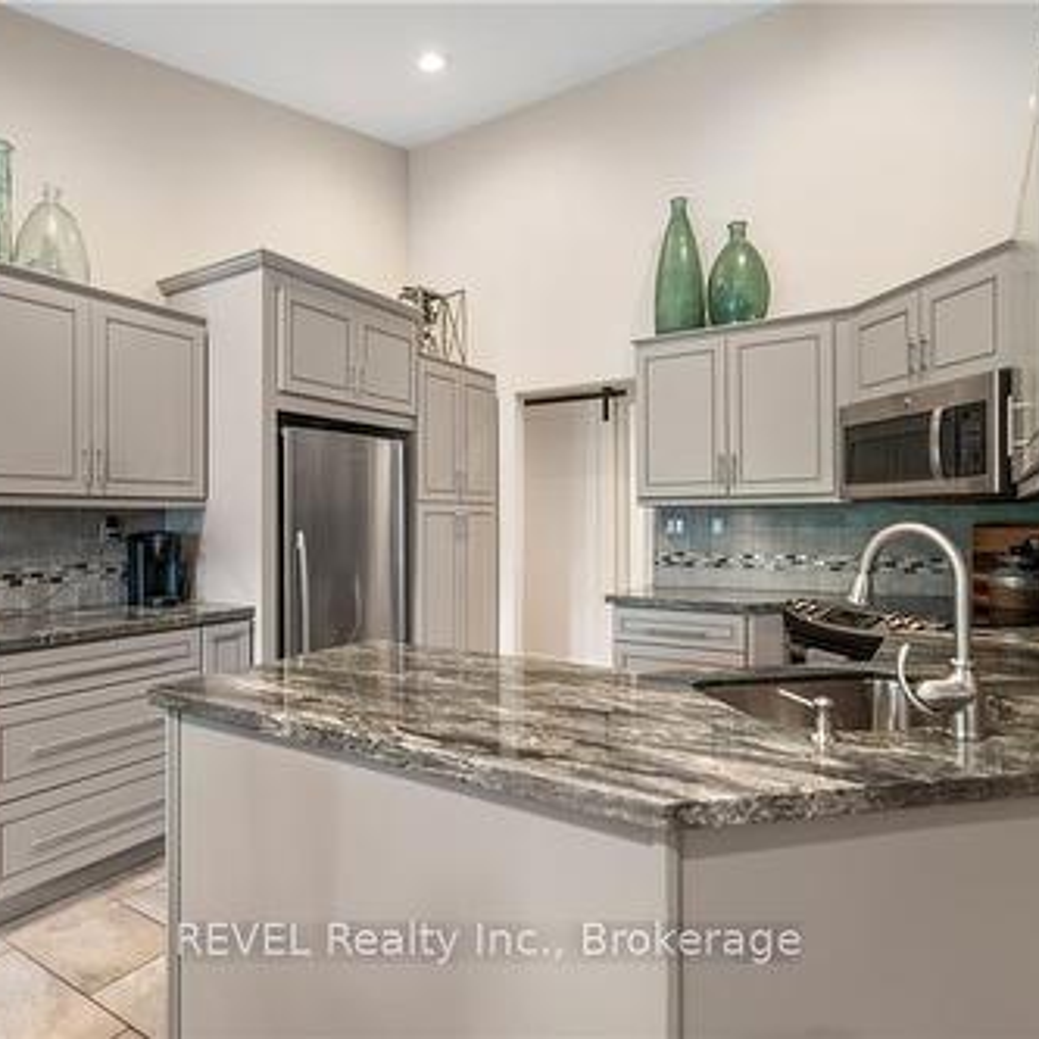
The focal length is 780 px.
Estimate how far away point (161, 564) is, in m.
3.191
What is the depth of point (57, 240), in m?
2.922
